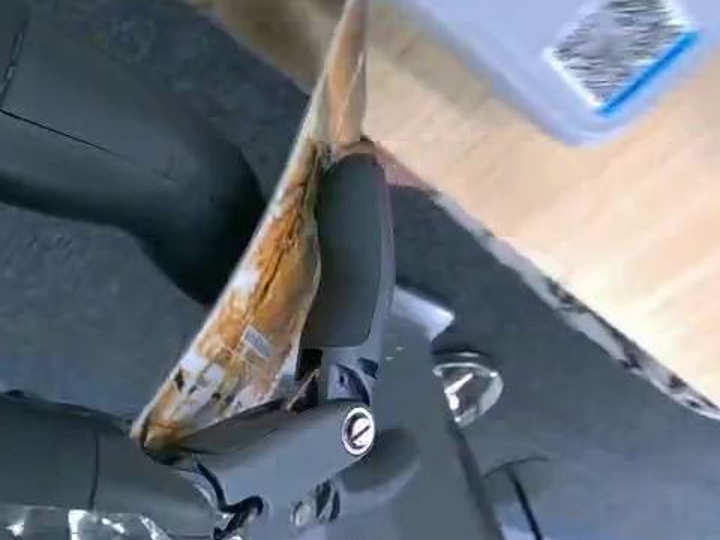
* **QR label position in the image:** (620, 36)
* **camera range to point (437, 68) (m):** 0.16
